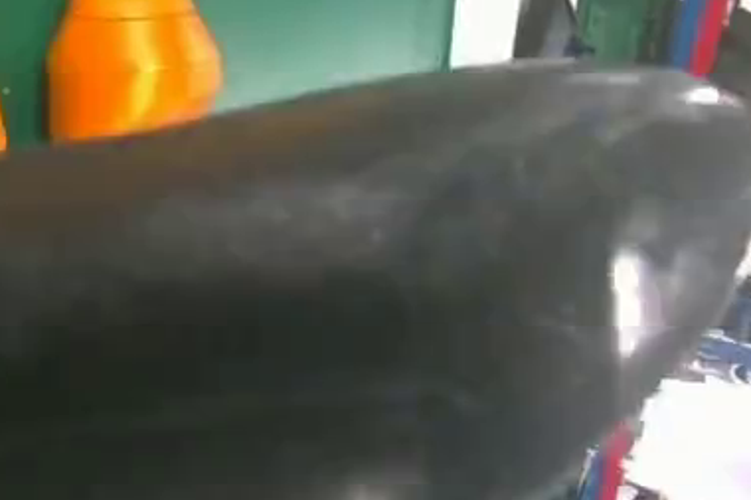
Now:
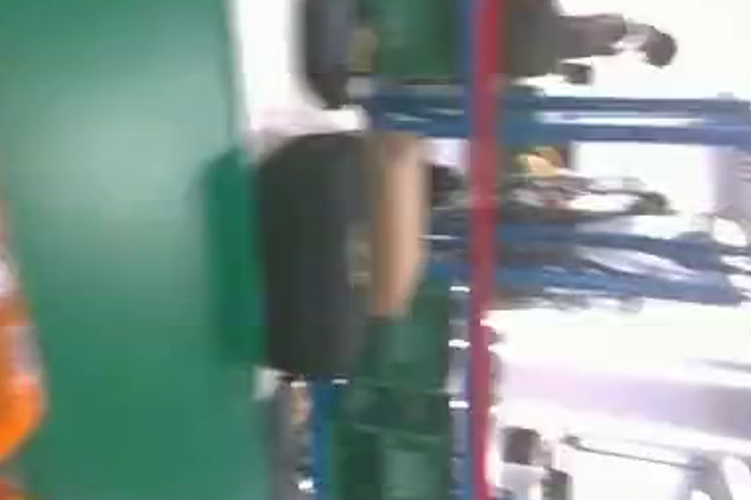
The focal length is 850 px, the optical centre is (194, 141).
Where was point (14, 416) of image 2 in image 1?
hidden
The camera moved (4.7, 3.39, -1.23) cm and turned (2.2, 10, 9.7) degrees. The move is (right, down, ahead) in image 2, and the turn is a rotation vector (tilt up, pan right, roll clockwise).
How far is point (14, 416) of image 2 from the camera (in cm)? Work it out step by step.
Same point in image 1: hidden, so can't triangulate
Depth ~ 43.5 cm
